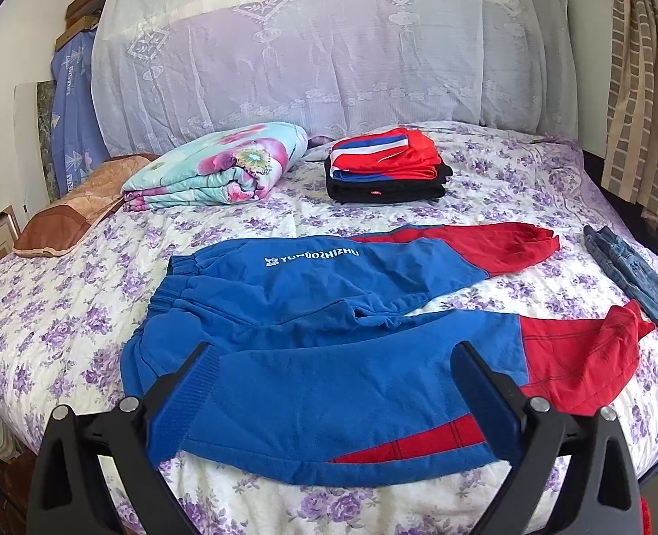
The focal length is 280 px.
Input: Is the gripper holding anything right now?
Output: No, the gripper is open and not holding anything.
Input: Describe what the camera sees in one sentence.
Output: Two gripper fingers reach over a bed with a purple floral sheet, where a pair of blue and red pants is laid out in front of a folded blanket, a pillow and a stack of folded clothes.
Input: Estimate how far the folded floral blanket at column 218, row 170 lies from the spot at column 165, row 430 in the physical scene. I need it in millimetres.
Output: 604mm
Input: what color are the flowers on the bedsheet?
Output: The flowers on the bedsheet are purple.
